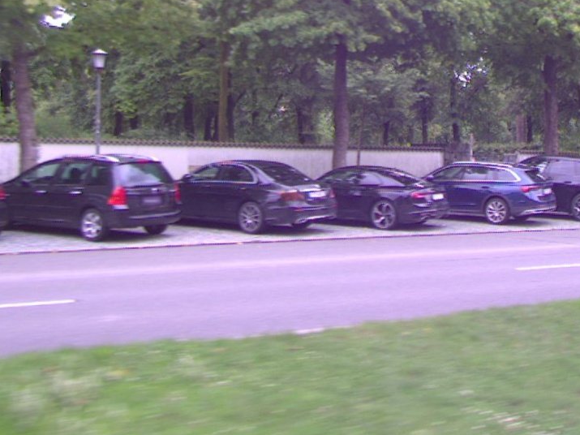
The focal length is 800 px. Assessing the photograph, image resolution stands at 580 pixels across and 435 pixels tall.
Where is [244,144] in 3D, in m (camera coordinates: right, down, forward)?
(-1.72, -2.84, 32.80)

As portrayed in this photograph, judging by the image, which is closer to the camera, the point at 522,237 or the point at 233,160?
the point at 522,237

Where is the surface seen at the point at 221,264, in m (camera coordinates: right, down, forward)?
(-0.93, 0.63, 11.73)

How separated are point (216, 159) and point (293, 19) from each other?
14370 millimetres

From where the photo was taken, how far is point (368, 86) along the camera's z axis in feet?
100

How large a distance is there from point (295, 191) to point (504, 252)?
5.52m

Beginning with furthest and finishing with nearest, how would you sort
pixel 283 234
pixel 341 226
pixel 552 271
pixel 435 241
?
1. pixel 341 226
2. pixel 283 234
3. pixel 435 241
4. pixel 552 271

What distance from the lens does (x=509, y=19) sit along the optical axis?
75.5 ft

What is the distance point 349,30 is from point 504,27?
719 centimetres

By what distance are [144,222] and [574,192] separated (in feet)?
36.3

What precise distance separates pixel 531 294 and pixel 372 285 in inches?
74.5

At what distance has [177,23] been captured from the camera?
19764mm

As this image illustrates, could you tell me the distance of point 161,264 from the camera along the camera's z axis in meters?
11.8

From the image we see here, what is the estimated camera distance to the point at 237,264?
462 inches

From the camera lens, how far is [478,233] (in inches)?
645

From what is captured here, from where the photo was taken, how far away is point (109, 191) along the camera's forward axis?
51.3ft

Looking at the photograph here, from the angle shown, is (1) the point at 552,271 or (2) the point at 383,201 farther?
(2) the point at 383,201

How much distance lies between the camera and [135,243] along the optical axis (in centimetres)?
1526

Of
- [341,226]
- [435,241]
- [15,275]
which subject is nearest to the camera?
[15,275]

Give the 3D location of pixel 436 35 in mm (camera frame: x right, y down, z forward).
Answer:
(4164, -4954, 22057)

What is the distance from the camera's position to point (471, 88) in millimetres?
59863

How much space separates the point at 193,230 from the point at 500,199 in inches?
297

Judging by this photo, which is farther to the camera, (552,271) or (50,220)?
(50,220)
